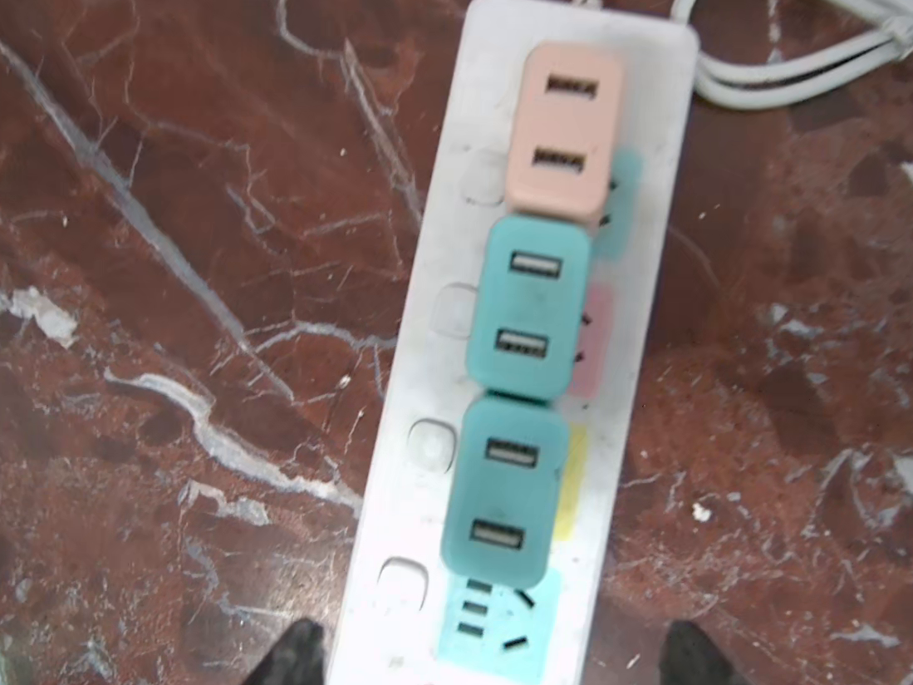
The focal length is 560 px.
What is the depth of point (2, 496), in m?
0.224
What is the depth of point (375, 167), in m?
0.221
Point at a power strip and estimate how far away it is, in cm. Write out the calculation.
Location: (459, 656)
Edge pixels: (384, 399), (624, 445)
Apparent span = √((624 − 384)² + (445 − 399)²) = 244 px
Physical span ≈ 7.8 cm
Depth = focal length × physical span / apparent span = 560 × 7.8 / 244 = 17.9 cm
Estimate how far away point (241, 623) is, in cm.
21.2
